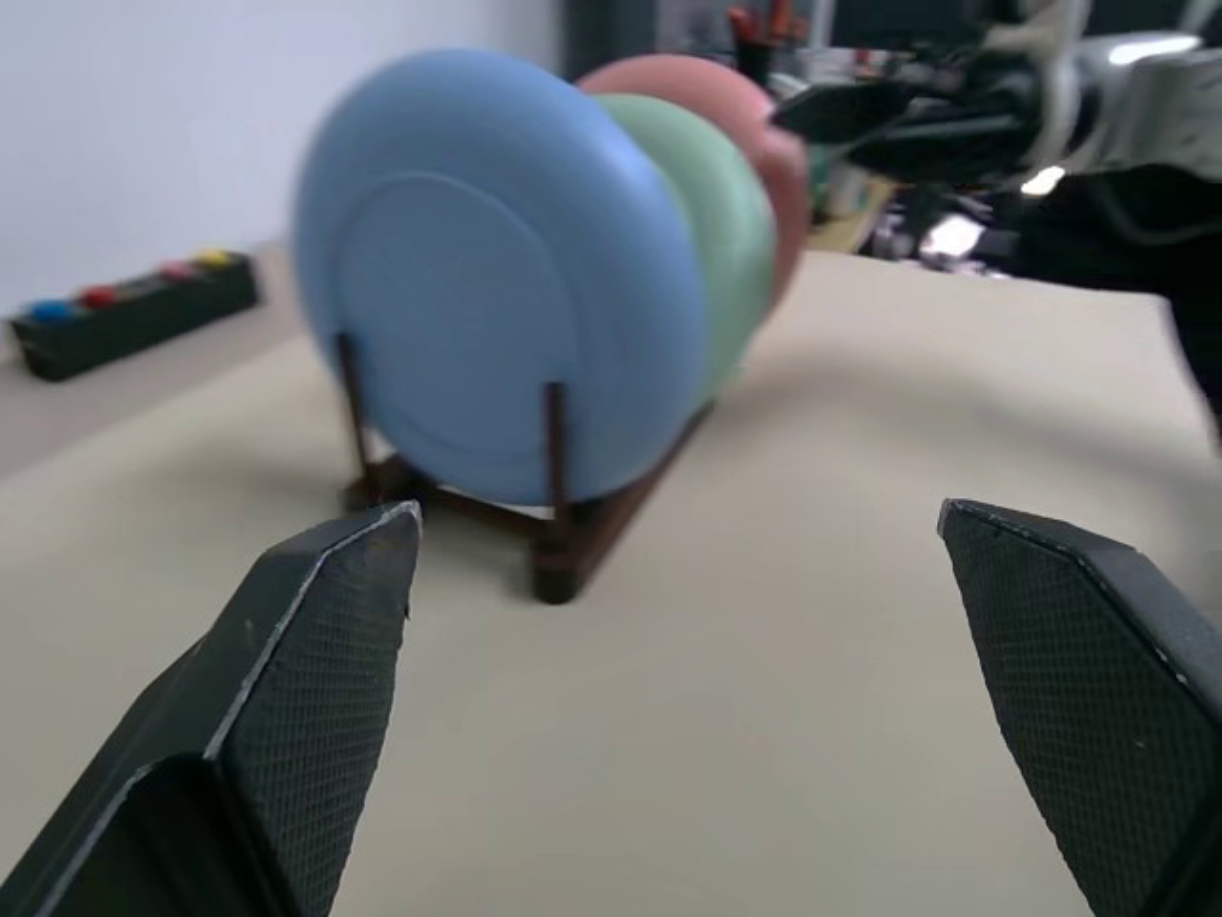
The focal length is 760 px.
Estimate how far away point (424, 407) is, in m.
0.312
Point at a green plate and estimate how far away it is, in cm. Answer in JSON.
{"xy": [722, 199], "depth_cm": 34.3}
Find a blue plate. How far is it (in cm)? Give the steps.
Location: (493, 243)
Edge pixels: (365, 82), (639, 474)
Size in pixels = √((639 − 365)² + (474 − 82)²) = 478 px
Actual size ≈ 17.0 cm
Distance from the camera = focal length × actual size / size in pixels = 760 × 17.0 / 478 = 27.0 cm
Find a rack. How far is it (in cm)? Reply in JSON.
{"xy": [569, 543], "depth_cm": 31.2}
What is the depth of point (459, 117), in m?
0.240
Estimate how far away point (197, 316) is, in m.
0.561
